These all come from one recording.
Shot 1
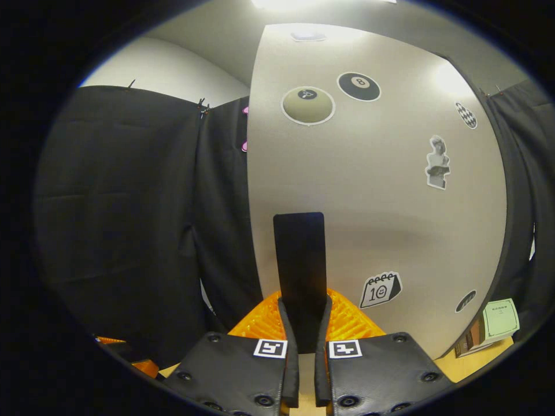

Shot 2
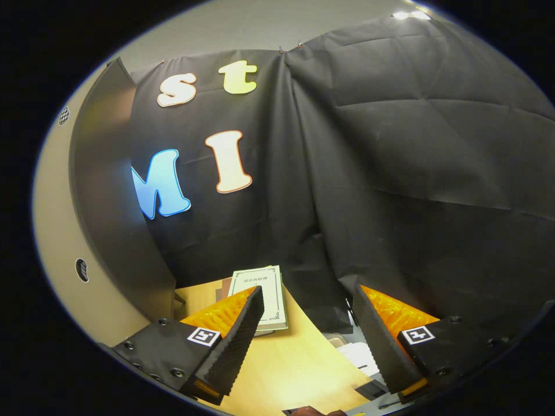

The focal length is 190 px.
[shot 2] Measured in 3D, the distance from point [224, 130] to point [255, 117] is 17.3 centimetres.
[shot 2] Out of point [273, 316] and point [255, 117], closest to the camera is point [273, 316].
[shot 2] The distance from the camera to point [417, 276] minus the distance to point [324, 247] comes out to -38.6 centimetres.
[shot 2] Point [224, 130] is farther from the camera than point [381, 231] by 16.8 centimetres.
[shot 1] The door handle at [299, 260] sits 10.5 centimetres from the camera.
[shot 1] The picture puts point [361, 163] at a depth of 12.5 centimetres.
